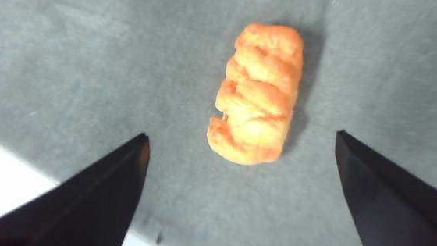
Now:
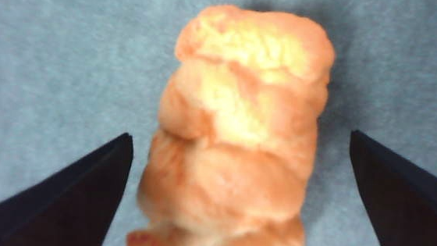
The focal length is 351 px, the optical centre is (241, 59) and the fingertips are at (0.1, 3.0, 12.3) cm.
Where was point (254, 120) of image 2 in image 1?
[264, 68]
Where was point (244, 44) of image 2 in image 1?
[262, 39]
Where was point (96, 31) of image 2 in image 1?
[201, 41]
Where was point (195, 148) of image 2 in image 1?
[239, 81]
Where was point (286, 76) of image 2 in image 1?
[279, 51]
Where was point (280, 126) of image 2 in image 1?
[274, 71]
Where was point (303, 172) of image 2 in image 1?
[286, 92]
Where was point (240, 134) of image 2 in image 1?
[258, 75]
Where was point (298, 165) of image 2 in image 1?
[283, 89]
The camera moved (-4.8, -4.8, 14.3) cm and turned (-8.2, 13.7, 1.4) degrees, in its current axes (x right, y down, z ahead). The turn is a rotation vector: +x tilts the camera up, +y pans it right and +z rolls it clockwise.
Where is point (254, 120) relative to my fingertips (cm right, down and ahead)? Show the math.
In image 1: (264, 68)
Lens distortion: small
With the camera's turn undone = (264, 68) rotated by (8.2, -13.7, -1.4) degrees = (179, 18)
Parallax in y = 18 - 120 = -102 px
Pixels from centre = 18 - 59 = -41 px
Depth = (focal length * move down - pixels from centre * move ahead) / parallax = (351 * (-4.8) - (-41) * 14.3) / (-102) = (-1684.8 - (-586.3)) / (-102) = -1098.5 / (-102) = 10.8 cm
Right of the camera = (x - centre x) * depth / focal length = (254 - 241) * 10.8 / 351 = 0.4 cm
Down from the camera = (y - centre y) * depth / focal length = (120 - 59) * 10.8 / 351 = 1.9 cm
Offset = (right, down, depth) - fingertips = (0.4, 1.9, 10.8) - (0.1, 3.0, 12.3) = (0.3, -1.1, -1.5) cm
Between the fingers? maybe
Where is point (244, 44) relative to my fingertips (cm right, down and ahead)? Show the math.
In image 1: (262, 39)
Lens distortion: small
With the camera's turn undone = (262, 39) rotated by (8.2, -13.7, -1.4) degrees = (176, -13)
Parallax in x = 176 - 244 = -68 px
Pixels from centre = 176 - 241 = -65 px
Depth = (focal length * move right - pixels from centre * move ahead) / parallax = (351 * (-4.8) - (-65) * 14.3) / (-68) = (-1684.8 - (-929.5)) / (-68) = -755.3 / (-68) = 11.1 cm
Right of the camera = (x - centre x) * depth / focal length = (244 - 241) * 11.1 / 351 = 0.1 cm
Down from the camera = (y - centre y) * depth / focal length = (44 - 59) * 11.1 / 351 = -0.5 cm
Offset = (right, down, depth) - fingertips = (0.1, -0.5, 11.1) - (0.1, 3.0, 12.3) = (0.0, -3.5, -1.2) cm
Between the fingers? no
